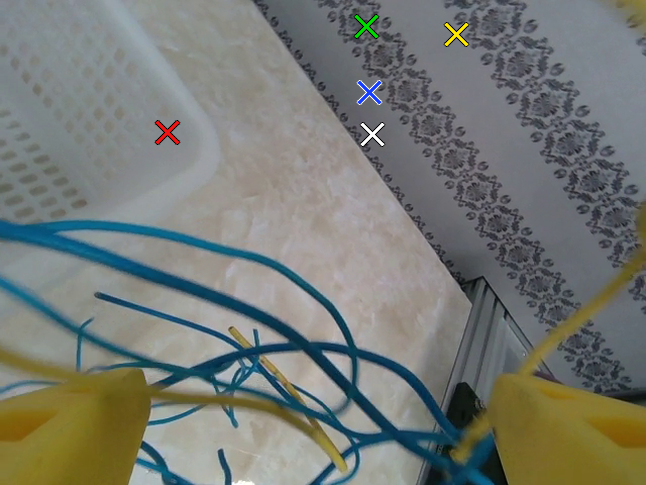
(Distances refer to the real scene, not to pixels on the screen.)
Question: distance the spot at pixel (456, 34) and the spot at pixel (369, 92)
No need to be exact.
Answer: It comes to 139 mm.

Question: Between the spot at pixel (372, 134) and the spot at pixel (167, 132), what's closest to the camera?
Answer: The spot at pixel (167, 132), by the look of it.

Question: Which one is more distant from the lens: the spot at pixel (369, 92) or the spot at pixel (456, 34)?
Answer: The spot at pixel (369, 92) lies farther out.

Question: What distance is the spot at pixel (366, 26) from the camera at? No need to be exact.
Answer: That's 545 mm.

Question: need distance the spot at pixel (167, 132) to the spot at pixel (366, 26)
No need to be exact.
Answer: ~411 mm

